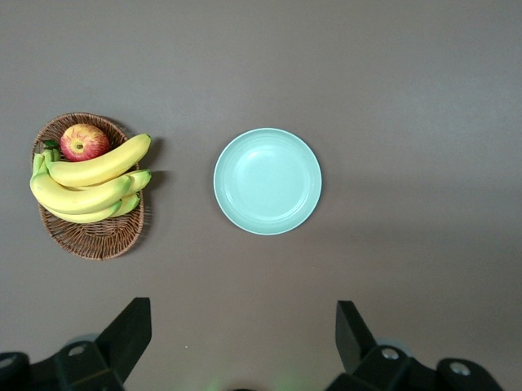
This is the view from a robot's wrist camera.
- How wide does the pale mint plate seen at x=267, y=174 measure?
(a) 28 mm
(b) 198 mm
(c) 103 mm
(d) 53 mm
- b
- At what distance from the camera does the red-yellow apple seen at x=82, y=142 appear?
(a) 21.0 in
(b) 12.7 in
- a
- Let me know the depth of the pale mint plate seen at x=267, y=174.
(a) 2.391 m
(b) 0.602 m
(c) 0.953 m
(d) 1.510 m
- b
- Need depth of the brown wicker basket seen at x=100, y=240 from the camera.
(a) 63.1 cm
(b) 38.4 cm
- a
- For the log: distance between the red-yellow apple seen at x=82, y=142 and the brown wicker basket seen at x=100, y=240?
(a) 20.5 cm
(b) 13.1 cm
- a
